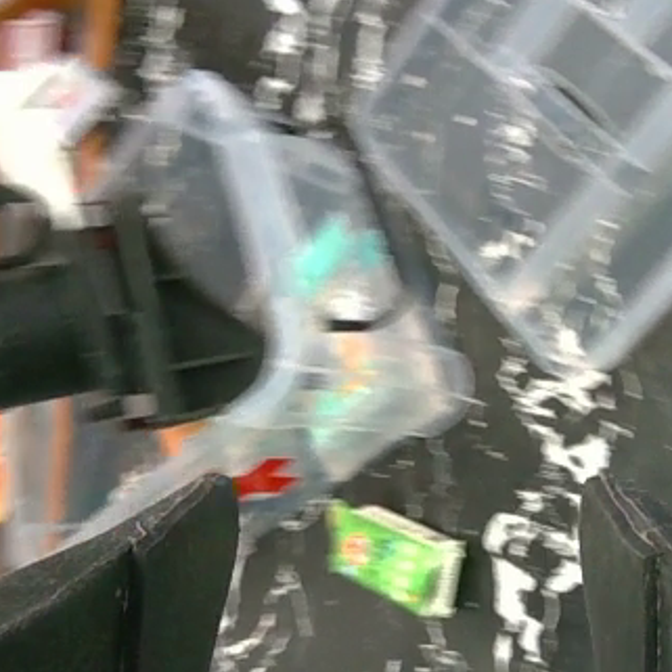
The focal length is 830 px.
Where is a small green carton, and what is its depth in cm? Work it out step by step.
Position in the image: (392, 555)
Endpoints: (376, 592), (408, 519)
Apparent size = sqrt((408 - 376)^2 + (592 - 519)^2) = 80 px
Actual size ≈ 3.7 cm
Depth = focal length * actual size / apparent size = 830 * 3.7 / 80 = 38.4 cm
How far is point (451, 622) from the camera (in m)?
0.390
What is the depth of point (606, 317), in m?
0.359
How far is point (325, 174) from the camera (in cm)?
37.4
